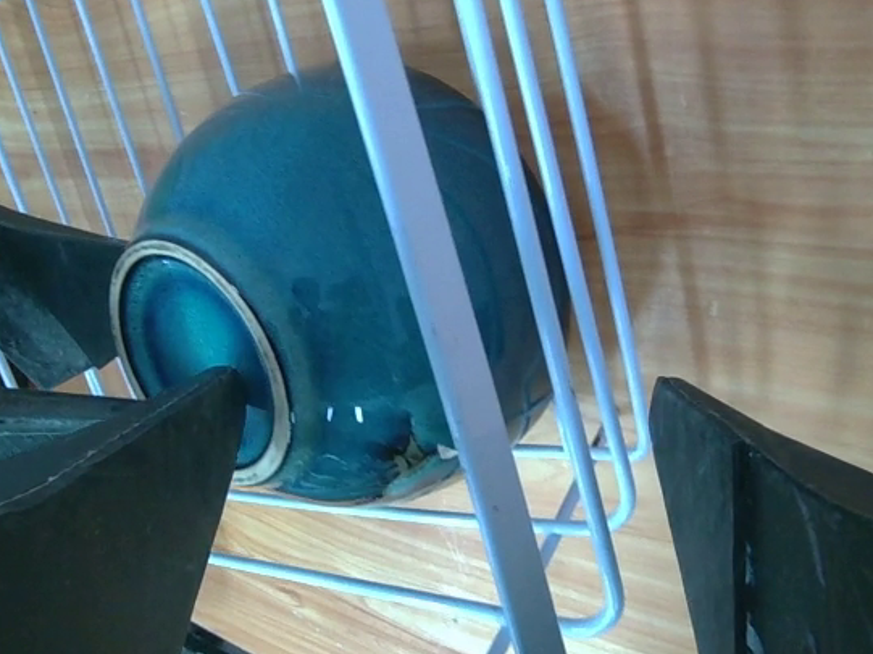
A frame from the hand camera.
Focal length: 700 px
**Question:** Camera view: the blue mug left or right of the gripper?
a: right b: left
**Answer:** b

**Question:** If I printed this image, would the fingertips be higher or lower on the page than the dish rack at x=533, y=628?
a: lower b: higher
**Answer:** b

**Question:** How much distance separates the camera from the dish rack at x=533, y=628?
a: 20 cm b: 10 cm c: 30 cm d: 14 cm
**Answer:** b

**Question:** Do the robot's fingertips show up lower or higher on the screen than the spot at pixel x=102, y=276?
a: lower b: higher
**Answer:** a

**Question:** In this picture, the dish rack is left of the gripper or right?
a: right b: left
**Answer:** a

